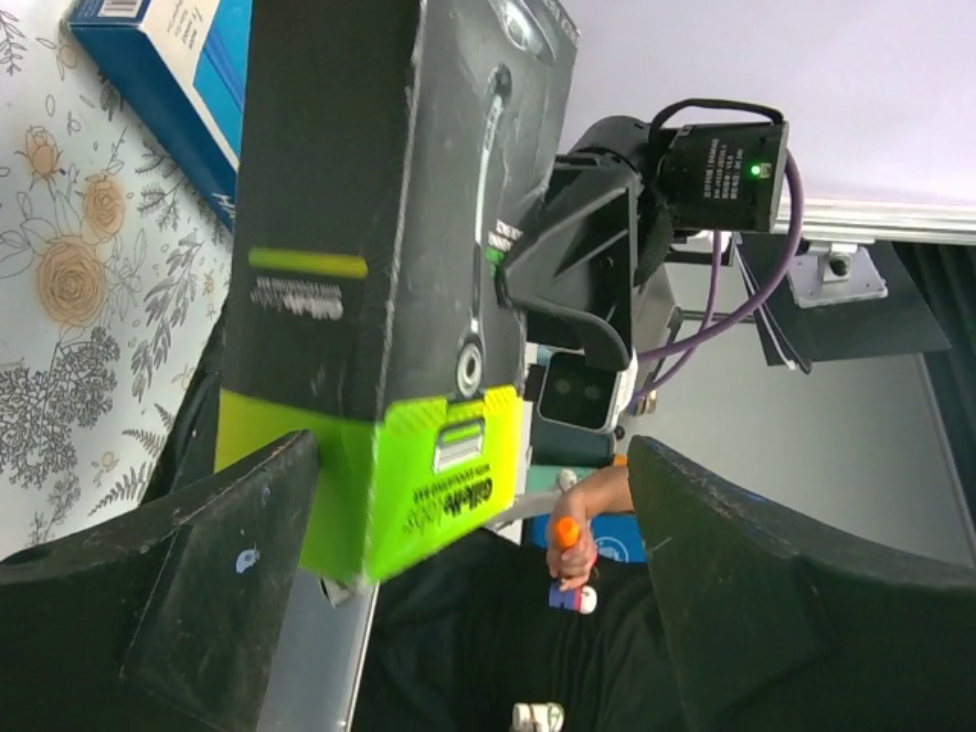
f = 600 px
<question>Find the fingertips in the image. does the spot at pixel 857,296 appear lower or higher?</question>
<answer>higher</answer>
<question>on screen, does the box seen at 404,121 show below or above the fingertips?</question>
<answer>above</answer>
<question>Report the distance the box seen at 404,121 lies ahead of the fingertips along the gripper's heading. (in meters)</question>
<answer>0.053 m</answer>
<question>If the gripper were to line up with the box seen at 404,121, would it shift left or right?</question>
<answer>left</answer>
